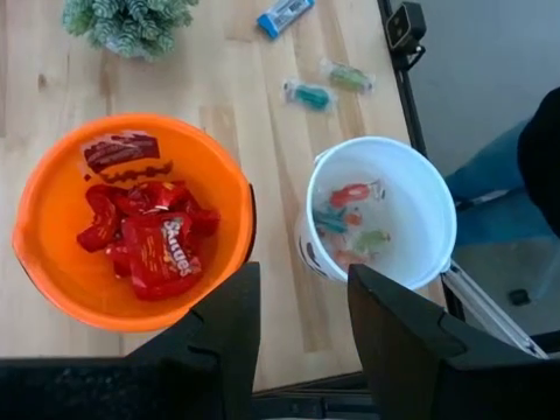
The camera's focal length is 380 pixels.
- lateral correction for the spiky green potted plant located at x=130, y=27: left
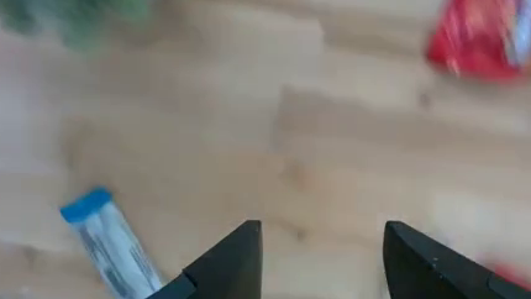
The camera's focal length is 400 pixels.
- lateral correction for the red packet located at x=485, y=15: right
